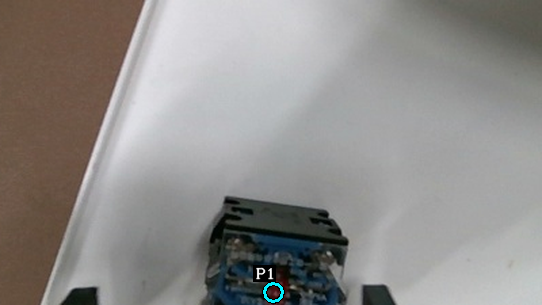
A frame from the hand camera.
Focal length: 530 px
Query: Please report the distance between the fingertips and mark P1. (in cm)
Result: 3.3 cm.
